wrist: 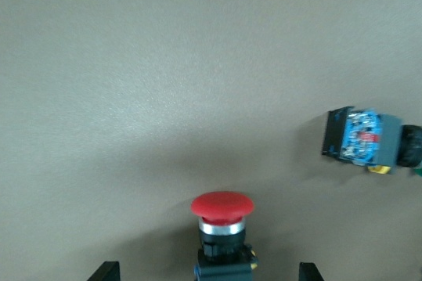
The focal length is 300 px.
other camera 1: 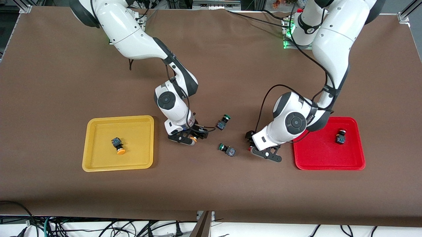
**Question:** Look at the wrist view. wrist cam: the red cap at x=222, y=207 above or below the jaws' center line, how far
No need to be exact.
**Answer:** up: 1 inch

